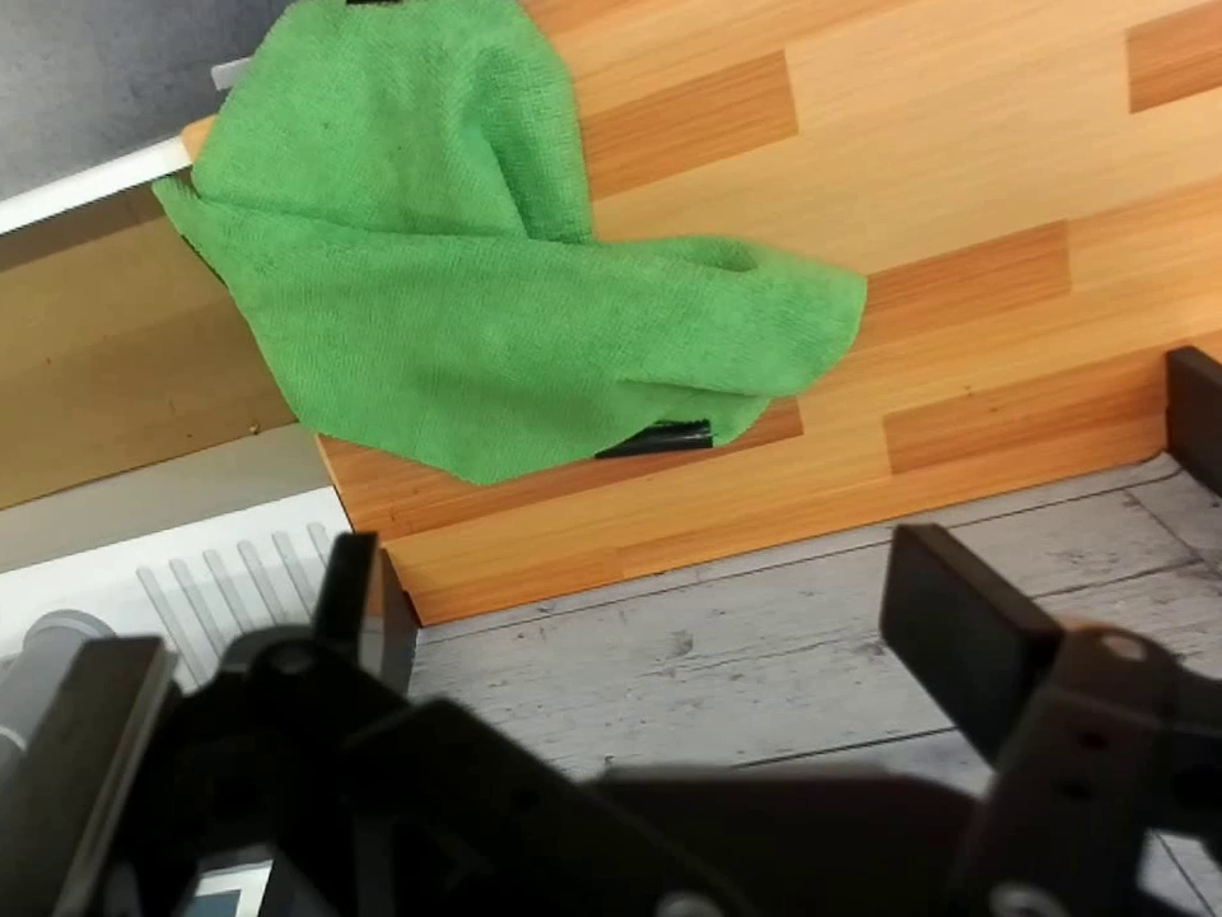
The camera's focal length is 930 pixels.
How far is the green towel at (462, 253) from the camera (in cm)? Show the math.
True size ≈ 21.4 cm
Opposite edges: (241, 76), (667, 418)
Size in the image = sqrt((667 - 241)^2 + (418 - 76)^2) = 546 px
Distance = focal length * true size / size in the image = 930 * 21.4 / 546 = 36.5 cm
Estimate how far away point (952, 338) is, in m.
0.38
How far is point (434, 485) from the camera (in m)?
0.43
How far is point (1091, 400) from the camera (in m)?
0.39
